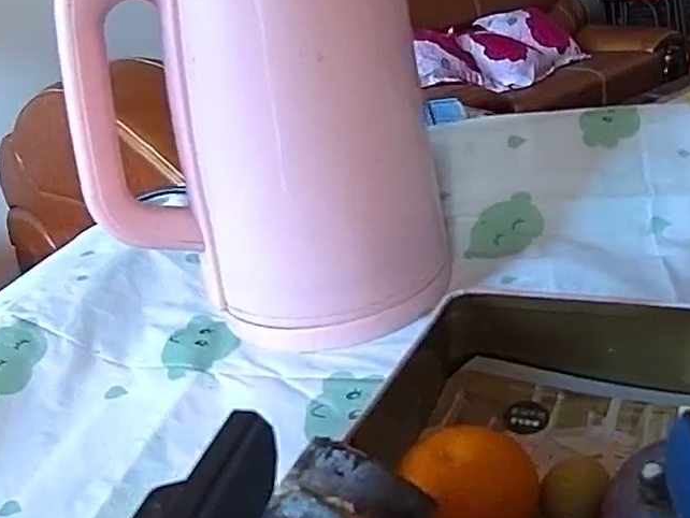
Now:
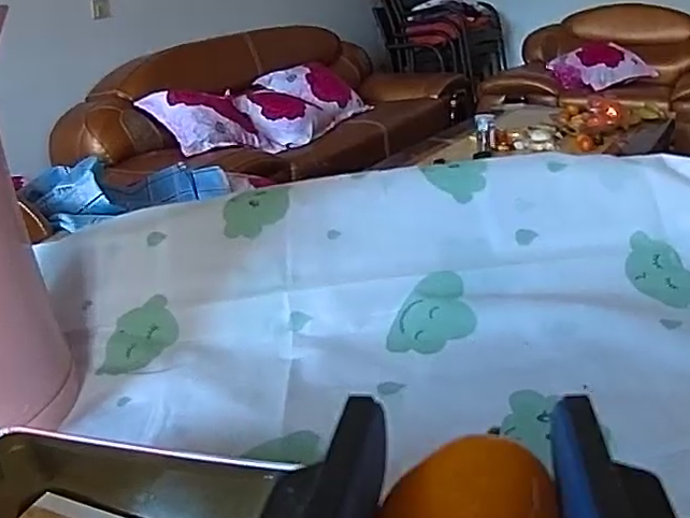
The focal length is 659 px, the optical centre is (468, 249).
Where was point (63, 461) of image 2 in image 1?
[513, 323]
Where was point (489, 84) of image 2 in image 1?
out of view
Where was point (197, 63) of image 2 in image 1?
[417, 1]
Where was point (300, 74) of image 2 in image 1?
[520, 18]
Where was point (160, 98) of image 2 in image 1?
hidden
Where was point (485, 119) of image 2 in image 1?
out of view
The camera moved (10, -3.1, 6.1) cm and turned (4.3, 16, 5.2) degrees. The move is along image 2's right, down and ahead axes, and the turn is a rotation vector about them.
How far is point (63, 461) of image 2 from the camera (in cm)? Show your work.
In image 1: (513, 323)
Lens distortion: too large to triangulate
Depth: about 20.6 cm
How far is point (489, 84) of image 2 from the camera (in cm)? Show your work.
In image 1: out of view, so can't triangulate
Depth: about 355.2 cm
